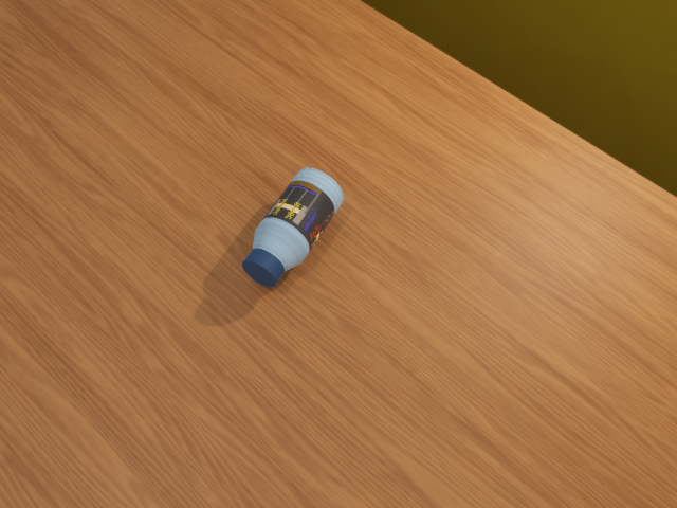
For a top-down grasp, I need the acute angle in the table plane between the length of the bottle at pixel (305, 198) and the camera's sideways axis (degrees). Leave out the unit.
62

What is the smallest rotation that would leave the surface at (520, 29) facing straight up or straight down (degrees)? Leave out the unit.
90

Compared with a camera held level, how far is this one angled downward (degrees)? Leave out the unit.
58

